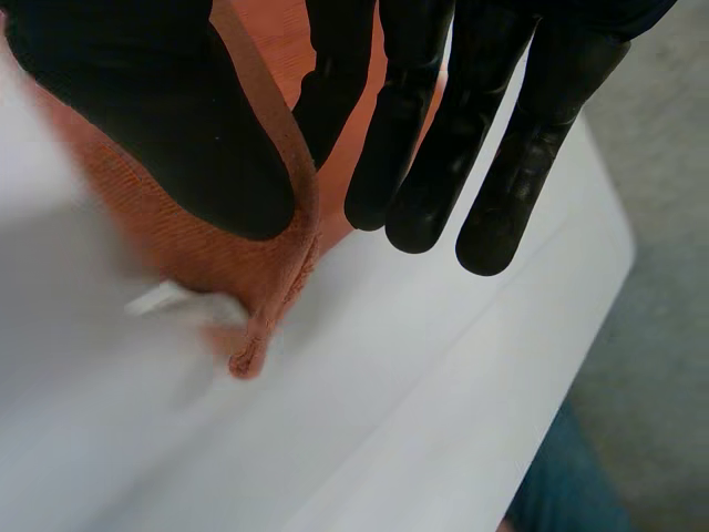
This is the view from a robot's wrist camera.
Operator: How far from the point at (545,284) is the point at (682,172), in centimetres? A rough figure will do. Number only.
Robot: 31
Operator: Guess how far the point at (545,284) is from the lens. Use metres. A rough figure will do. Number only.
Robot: 0.42
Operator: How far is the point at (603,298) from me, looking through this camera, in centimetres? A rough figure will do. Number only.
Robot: 51
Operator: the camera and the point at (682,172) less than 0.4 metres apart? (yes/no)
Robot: No.
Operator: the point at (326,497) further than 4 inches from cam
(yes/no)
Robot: Yes.
